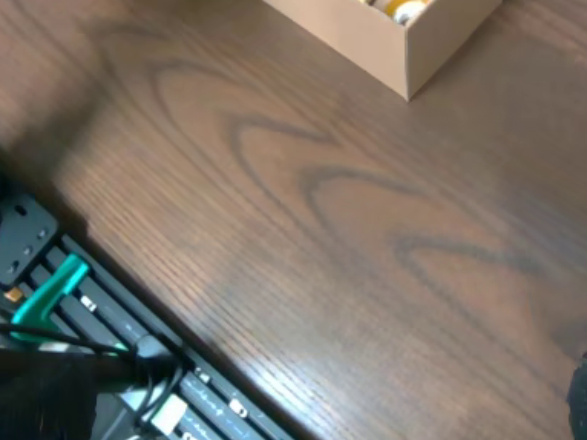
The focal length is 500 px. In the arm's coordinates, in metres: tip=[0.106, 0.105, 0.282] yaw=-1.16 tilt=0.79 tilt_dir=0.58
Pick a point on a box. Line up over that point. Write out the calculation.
Box: at (399, 51)
Spot straight below the gripper: (394, 391)
Gap right in the picture ~ 0.017 m
Gap up in the picture ~ 0.248 m
Picture right, in the arm's axes = (cos(yaw), sin(yaw)) = (cos(-1.16), sin(-1.16)) = (0.399, -0.917)
Picture up, in the arm's axes = (-sin(yaw), cos(yaw)) = (0.917, 0.399)
Move = gap right * picture right + gap up * picture up = 0.017 * (0.399, -0.917) + 0.248 * (0.917, 0.399) = (0.234, 0.083) m
Goal = tip + move = (0.106, 0.105) + (0.234, 0.083) = (0.340, 0.188) m
Length of the move = sqrt(0.234**2 + 0.083**2) = 0.248 m
Already lined up (within 0.02 m)? 0.248 >= 0.02, so no
